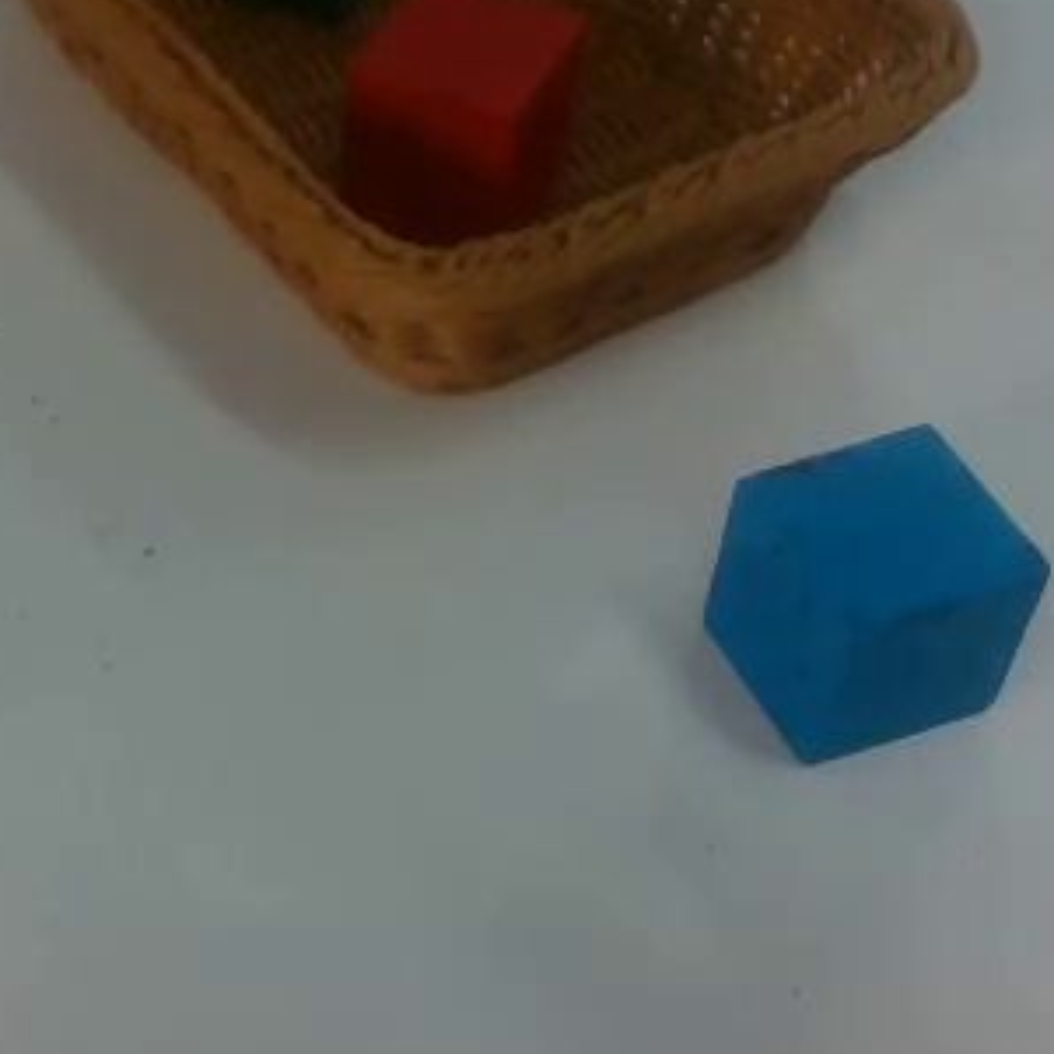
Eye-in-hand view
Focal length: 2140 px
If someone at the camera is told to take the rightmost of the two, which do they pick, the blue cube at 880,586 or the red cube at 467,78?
the blue cube
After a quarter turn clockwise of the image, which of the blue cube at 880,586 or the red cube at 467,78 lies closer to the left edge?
the blue cube
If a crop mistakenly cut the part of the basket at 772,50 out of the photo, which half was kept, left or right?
left
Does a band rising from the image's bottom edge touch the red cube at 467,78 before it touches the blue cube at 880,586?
no
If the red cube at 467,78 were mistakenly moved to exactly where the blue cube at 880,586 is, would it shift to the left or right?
right
